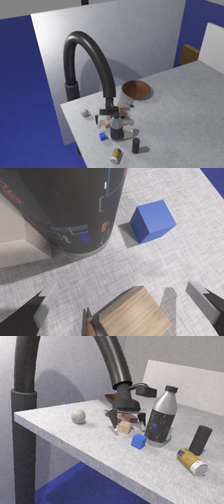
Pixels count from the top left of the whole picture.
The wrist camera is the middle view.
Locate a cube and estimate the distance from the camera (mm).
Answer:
(19,238), 72 mm

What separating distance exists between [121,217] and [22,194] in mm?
107

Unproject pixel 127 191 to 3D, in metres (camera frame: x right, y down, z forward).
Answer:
(0.019, -0.073, 0.146)

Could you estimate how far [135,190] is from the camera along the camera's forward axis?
0.486 feet

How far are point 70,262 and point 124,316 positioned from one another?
68mm

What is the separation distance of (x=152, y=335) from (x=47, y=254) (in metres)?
0.10

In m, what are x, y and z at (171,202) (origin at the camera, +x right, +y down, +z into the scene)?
(0.073, -0.060, 0.149)

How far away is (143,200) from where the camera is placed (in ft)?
0.47

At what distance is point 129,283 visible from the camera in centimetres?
11.6

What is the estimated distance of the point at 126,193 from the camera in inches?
5.70

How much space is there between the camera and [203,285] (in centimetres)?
12.3

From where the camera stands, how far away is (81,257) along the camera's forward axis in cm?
11.5

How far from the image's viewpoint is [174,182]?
0.521 feet

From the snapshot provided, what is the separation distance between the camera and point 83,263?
0.12 metres

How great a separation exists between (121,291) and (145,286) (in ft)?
0.08

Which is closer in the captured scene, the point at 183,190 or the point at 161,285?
the point at 161,285

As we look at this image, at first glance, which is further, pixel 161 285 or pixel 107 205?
pixel 161 285

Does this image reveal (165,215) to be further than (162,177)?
No

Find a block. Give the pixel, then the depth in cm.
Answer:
[134,315], 8.5 cm
